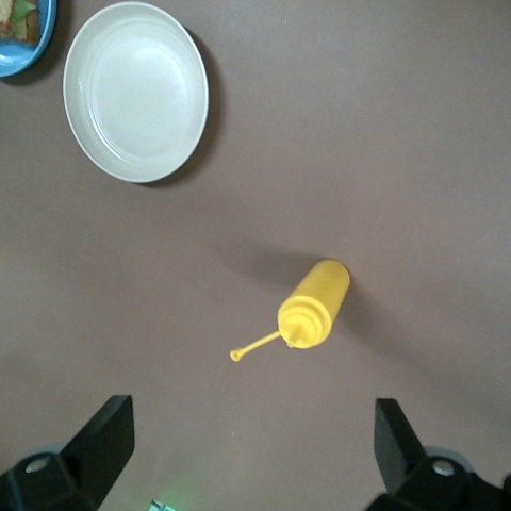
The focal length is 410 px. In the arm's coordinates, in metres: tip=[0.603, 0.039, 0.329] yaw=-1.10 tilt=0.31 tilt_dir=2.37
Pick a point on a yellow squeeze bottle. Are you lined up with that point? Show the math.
Yellow squeeze bottle: pixel (313, 303)
Spot straight below the gripper: (355, 250)
Offset right in the picture ≈ -0.018 m
Offset up in the picture ≈ -0.021 m
Picture right, in the arm's axes = (cos(yaw), sin(yaw)) = (cos(-1.10), sin(-1.10)) = (0.454, -0.891)
Picture up, in the arm's axes = (-sin(yaw), cos(yaw)) = (0.891, 0.454)
Move = offset right × picture right + offset up × picture up = -0.018 × (0.454, -0.891) + (-0.021) × (0.891, 0.454) = (-0.027, 0.007) m
New position = tip + move = (0.603, 0.039) + (-0.027, 0.007) = (0.576, 0.046) m
Distance to move = √((-0.027)² + 0.007²) = 0.028 m
Lined up (within 0.02 m)? 0.028 ≥ 0.02, so no
